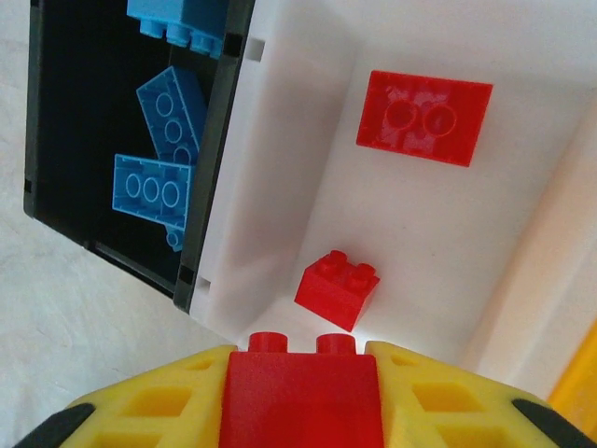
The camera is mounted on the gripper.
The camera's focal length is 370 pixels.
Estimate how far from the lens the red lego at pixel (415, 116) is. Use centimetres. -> 14.8
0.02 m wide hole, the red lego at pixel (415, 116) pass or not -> No.
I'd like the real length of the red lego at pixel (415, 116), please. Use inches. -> 1.8
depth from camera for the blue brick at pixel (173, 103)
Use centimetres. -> 20.4
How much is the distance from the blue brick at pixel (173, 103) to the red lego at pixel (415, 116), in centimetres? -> 13.2
